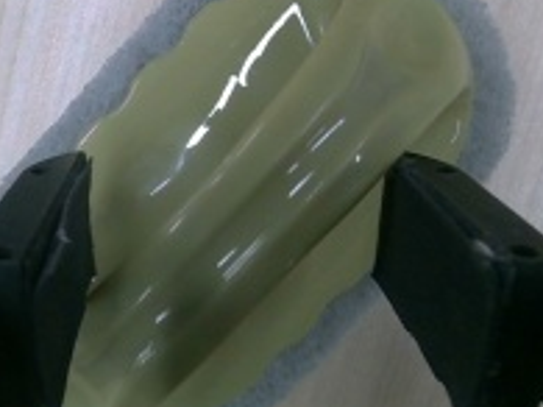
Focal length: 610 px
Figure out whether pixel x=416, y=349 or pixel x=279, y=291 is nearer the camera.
pixel x=279, y=291
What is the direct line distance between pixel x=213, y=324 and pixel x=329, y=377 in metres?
0.067 m
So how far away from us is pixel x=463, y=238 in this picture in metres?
0.081 m
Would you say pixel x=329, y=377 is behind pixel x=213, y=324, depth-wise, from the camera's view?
yep
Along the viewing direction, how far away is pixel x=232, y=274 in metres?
0.105 m
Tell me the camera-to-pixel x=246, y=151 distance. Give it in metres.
0.103 m
